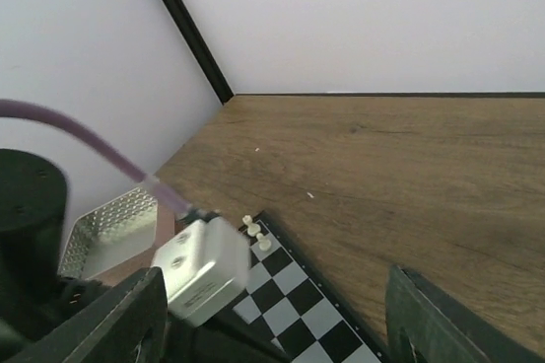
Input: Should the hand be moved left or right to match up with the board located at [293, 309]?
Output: right
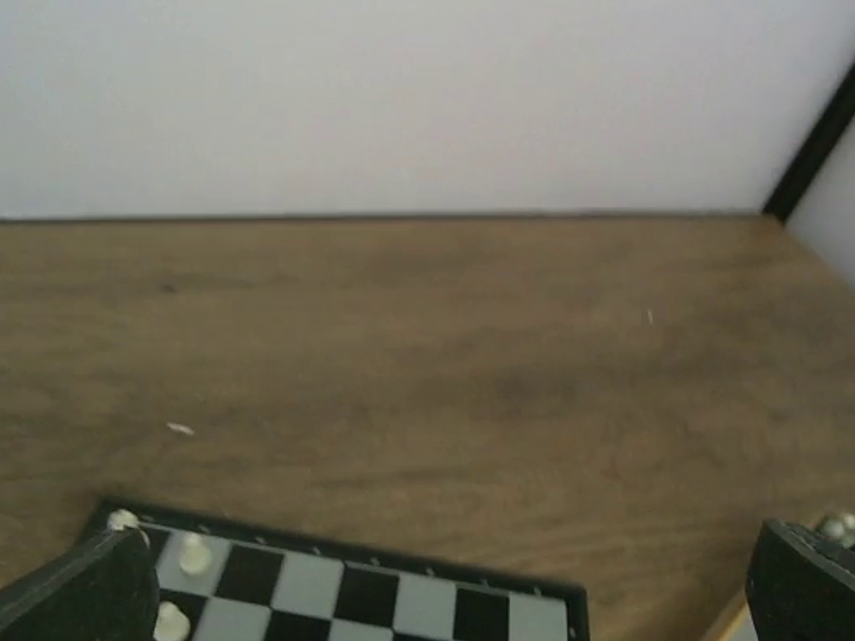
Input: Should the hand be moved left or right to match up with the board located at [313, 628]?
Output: left
